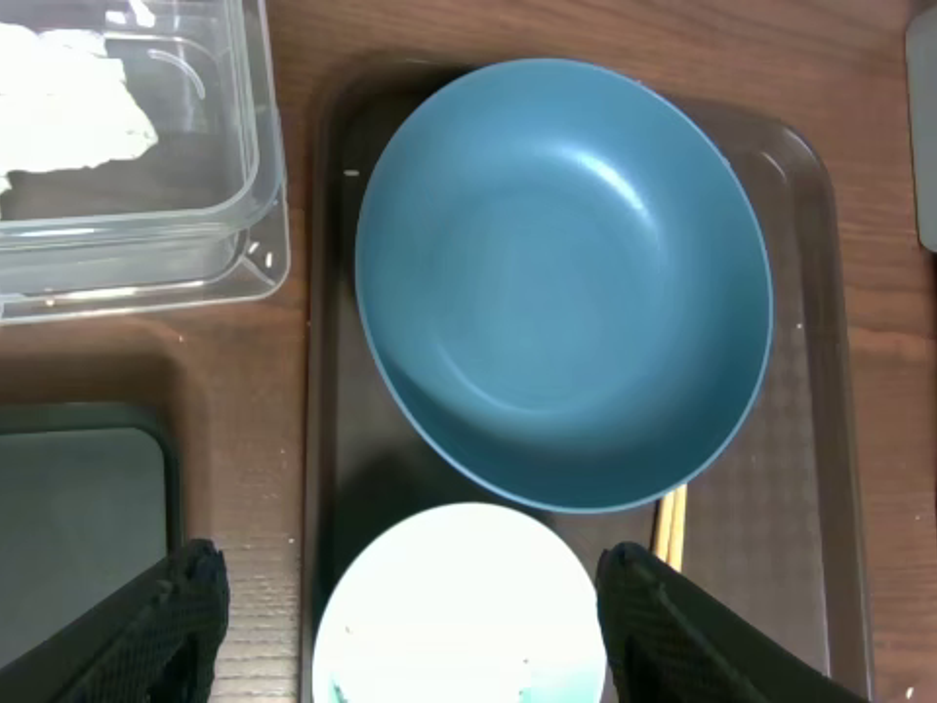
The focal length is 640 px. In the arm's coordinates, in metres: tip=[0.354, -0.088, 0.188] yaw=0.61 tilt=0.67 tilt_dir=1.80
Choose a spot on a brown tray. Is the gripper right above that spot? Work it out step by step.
Brown tray: pixel (772, 547)
Spot straight below the gripper: (284, 494)
Error right in the picture ≈ 0.261 m
Error up in the picture ≈ -0.031 m
Picture right, in the arm's axes = (cos(yaw), sin(yaw)) = (cos(0.61), sin(0.61)) = (0.820, 0.573)
Picture up, in the arm's axes = (-sin(yaw), cos(yaw)) = (-0.573, 0.820)
Move = error right × picture right + error up × picture up = 0.261 × (0.820, 0.573) + (-0.031) × (-0.573, 0.820) = (0.232, 0.124) m
New position = tip + move = (0.354, -0.088) + (0.232, 0.124) = (0.586, 0.036) m
Distance to move = √(0.232² + 0.124²) = 0.263 m
Lined up (within 0.02 m)? 0.263 ≥ 0.02, so no
